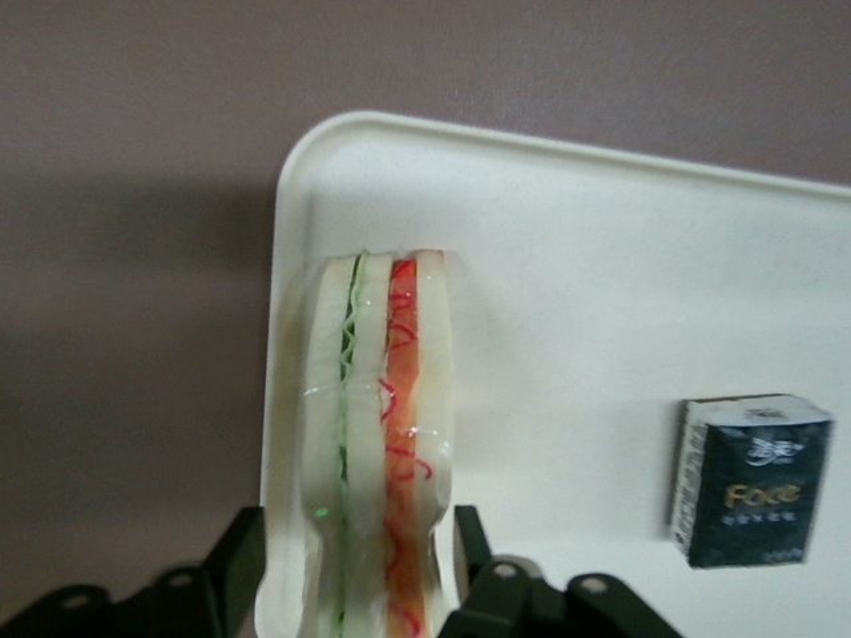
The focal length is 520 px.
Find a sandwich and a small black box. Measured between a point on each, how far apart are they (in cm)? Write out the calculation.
Sandwich: pixel (375, 440), depth ≈ 15.5 cm
Small black box: pixel (751, 480), depth ≈ 21.6 cm
Offset across the image ≈ 15.6 cm
Depth offset = 21.6 - 15.5 = 6.1 cm
Total distance = sqrt(offset across the image^2 + depth offset^2) = sqrt(15.6^2 + 6.1^2) = 16.8 cm
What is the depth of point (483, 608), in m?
0.099
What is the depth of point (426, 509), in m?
0.153
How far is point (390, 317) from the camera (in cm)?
17.5
